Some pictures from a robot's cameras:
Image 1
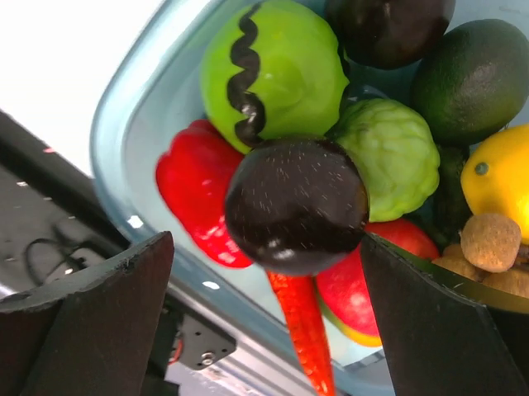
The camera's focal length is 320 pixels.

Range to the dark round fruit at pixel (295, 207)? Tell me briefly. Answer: Depth: 12.5 centimeters.
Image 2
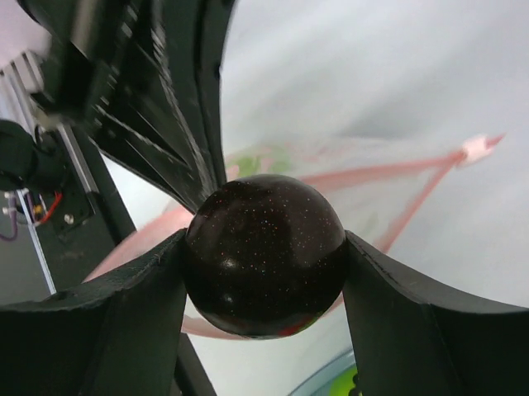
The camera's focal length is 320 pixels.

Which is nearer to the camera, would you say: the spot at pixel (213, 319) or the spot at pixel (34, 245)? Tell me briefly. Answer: The closer one is the spot at pixel (213, 319).
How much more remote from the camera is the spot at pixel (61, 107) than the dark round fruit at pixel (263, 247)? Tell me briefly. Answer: Approximately 4.0 centimeters.
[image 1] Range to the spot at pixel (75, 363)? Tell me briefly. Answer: About 7.4 centimeters.
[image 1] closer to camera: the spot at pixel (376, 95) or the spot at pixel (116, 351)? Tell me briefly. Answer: Closer: the spot at pixel (116, 351)
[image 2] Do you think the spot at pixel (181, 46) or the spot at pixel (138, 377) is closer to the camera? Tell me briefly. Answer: The nearer one is the spot at pixel (138, 377).
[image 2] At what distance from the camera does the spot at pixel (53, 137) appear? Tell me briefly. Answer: Looks like 57.1 centimeters.
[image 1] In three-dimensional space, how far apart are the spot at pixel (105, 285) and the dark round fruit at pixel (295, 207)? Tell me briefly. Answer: Approximately 7.1 centimeters.
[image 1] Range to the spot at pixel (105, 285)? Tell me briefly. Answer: Maybe 8.7 centimeters.
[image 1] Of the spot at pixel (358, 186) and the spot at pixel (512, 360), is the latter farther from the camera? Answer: No
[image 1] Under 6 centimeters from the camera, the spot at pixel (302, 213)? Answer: No
